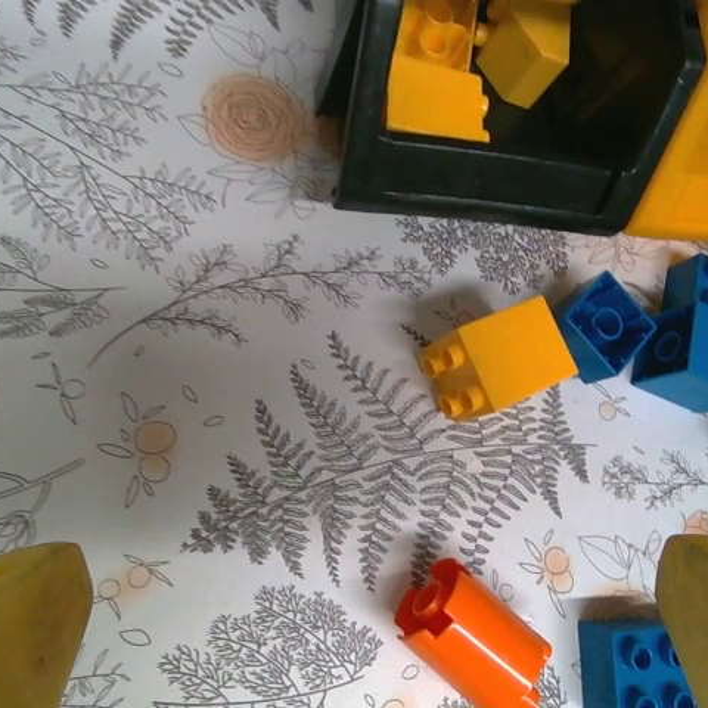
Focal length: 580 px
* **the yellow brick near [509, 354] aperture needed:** 0.031 m
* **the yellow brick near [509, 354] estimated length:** 0.048 m
